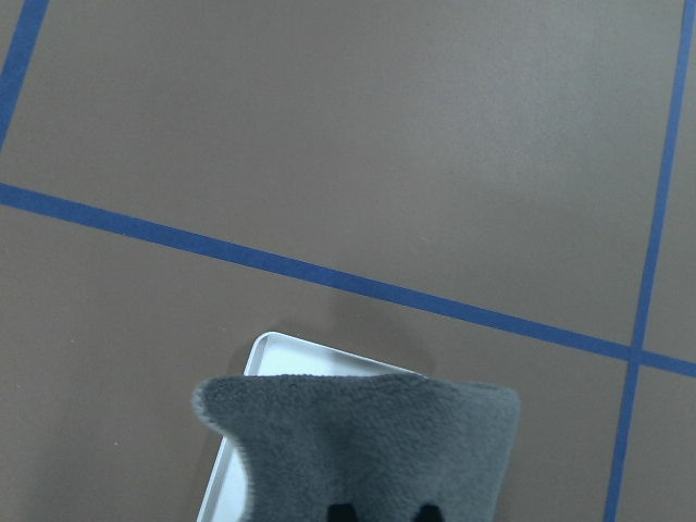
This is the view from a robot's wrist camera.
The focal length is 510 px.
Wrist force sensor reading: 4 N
how far away is the cloth at (359, 446) from the camera in this shot

17.8 cm.

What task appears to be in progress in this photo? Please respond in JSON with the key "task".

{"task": "handling a grey cloth over a white tray"}

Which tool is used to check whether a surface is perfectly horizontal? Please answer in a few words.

A spirit level

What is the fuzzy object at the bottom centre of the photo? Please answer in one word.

Cloth

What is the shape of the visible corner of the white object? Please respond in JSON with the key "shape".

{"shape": "rounded"}

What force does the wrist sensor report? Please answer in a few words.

4 N

